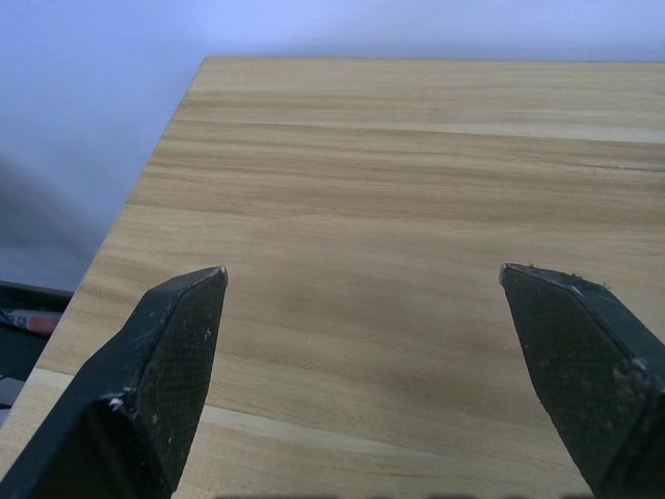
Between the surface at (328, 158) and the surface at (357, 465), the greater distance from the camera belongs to the surface at (328, 158).
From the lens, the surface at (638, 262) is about 158mm away.
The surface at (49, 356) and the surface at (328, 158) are 160mm apart.
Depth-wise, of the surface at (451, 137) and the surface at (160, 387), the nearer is the surface at (160, 387).
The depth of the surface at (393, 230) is 187mm.
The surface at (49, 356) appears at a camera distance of 174mm.
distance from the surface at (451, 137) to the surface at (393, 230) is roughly 67mm
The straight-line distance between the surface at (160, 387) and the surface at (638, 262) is 176mm.
